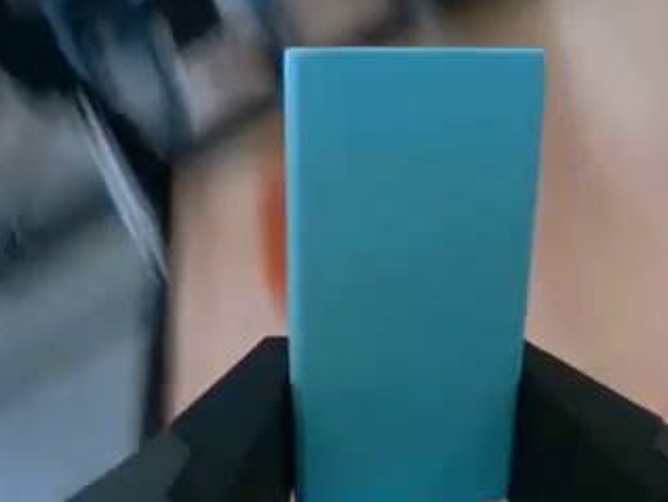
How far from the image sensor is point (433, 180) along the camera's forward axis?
0.083 metres

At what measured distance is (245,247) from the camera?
596 mm

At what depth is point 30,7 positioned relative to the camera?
0.561 meters

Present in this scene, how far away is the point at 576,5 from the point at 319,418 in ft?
1.813

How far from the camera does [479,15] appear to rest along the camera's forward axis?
61.0 centimetres

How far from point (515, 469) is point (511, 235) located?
1.29 inches

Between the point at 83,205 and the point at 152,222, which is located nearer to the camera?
the point at 152,222

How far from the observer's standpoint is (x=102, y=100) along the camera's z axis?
629 mm

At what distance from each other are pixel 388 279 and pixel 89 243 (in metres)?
0.725

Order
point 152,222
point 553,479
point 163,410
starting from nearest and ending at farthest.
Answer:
point 553,479, point 163,410, point 152,222

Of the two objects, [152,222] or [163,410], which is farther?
[152,222]

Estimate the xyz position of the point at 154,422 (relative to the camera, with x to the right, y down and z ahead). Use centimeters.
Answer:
(-13.5, 12.9, 51.2)

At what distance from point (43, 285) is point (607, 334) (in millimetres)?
616

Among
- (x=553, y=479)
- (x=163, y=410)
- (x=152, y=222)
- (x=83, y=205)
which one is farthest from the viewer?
(x=83, y=205)

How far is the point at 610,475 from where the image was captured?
0.067 metres

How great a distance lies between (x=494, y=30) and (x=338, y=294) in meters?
0.560

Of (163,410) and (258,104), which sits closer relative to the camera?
(163,410)

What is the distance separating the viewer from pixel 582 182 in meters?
0.438

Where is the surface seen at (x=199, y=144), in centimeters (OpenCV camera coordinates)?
(-14.2, -11.2, 71.7)

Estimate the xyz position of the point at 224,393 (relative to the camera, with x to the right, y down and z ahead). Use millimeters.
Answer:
(-13, 17, 83)

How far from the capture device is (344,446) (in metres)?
0.090

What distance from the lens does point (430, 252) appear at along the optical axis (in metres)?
0.085
